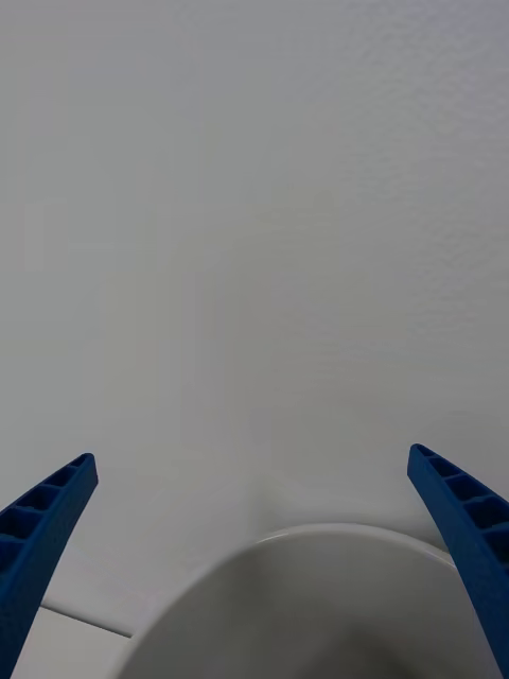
From where the camera stands, is point x=311, y=437 or point x=150, y=18 closer?
(A) point x=150, y=18
(B) point x=311, y=437
A
Camera-wise, point x=99, y=556 or point x=288, y=459, which is closer?
(A) point x=288, y=459
(B) point x=99, y=556
A
Less than 0.2 m between the lens and point x=72, y=643?
(A) No
(B) Yes
A
Give the depth of point x=328, y=205 relative to the camera.
(A) 0.102 m
(B) 0.198 m
B
